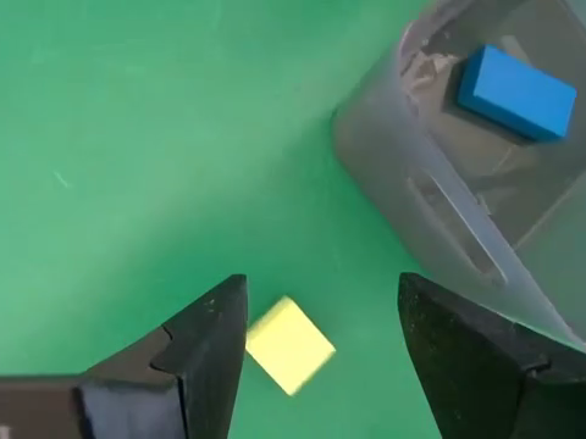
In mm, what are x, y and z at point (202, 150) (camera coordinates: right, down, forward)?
(-42, -32, 183)

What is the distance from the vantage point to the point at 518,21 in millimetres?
231

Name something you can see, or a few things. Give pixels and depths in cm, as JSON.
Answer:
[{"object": "yellow block", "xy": [288, 346], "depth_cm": 17.7}]

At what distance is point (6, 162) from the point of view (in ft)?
0.527

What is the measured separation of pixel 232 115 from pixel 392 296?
12.3 cm

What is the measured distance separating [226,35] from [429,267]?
0.151 meters

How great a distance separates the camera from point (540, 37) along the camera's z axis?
9.22 inches

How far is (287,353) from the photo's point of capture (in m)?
0.176

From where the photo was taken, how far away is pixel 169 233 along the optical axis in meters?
0.178

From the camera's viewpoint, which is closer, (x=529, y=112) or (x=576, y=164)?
(x=529, y=112)

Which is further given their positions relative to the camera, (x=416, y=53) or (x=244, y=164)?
(x=416, y=53)

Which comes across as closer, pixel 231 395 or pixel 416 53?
pixel 231 395

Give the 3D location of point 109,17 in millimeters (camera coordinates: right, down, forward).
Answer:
(-81, -89, 173)

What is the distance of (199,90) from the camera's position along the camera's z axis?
0.601 ft

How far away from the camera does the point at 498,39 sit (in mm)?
226

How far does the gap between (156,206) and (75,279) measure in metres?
0.046

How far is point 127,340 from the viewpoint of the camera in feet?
0.565

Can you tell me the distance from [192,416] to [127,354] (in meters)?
0.014
